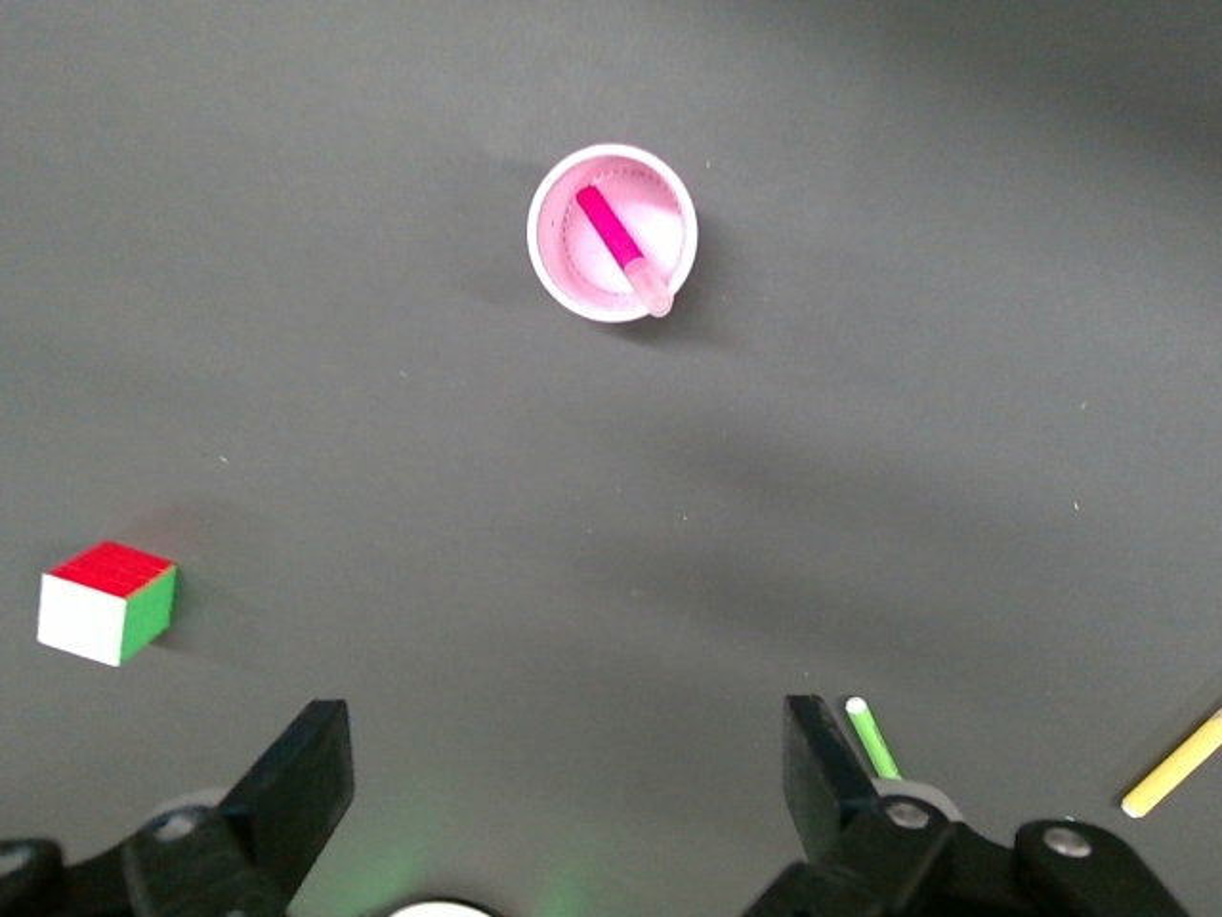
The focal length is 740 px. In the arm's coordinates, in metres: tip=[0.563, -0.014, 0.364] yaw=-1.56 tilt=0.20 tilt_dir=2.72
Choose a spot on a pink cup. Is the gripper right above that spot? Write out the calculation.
Pink cup: pixel (642, 190)
Spot straight below the gripper: (645, 417)
Gap right in the picture ≈ 0.001 m
Gap up in the picture ≈ 0.149 m
Picture right, in the arm's axes = (cos(yaw), sin(yaw)) = (cos(-1.56), sin(-1.56)) = (0.011, -1.000)
Picture up, in the arm's axes = (-sin(yaw), cos(yaw)) = (1.000, 0.011)
Move = gap right * picture right + gap up * picture up = 0.001 * (0.011, -1.000) + 0.149 * (1.000, 0.011) = (0.149, 0.001) m
Goal = tip + move = (0.563, -0.014) + (0.149, 0.001) = (0.712, -0.013) m
Distance to move = sqrt(0.149^2 + 0.001^2) = 0.149 m
Lined up (within 0.02 m)? 0.149 >= 0.02, so no
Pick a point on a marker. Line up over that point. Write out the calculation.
Marker: pixel (642, 276)
Spot straight below the gripper: (645, 417)
Gap right in the picture ≈ 0.003 m
Gap up in the picture ≈ 0.097 m
Picture right, in the arm's axes = (cos(yaw), sin(yaw)) = (cos(-1.56), sin(-1.56)) = (0.011, -1.000)
Picture up, in the arm's axes = (-sin(yaw), cos(yaw)) = (1.000, 0.011)
Move = gap right * picture right + gap up * picture up = 0.003 * (0.011, -1.000) + 0.097 * (1.000, 0.011) = (0.097, -0.002) m
Goal = tip + move = (0.563, -0.014) + (0.097, -0.002) = (0.660, -0.016) m
Distance to move = sqrt(0.097^2 + (-0.002)^2) = 0.097 m
Lined up before the move (within 0.02 m)? 0.097 >= 0.02, so no
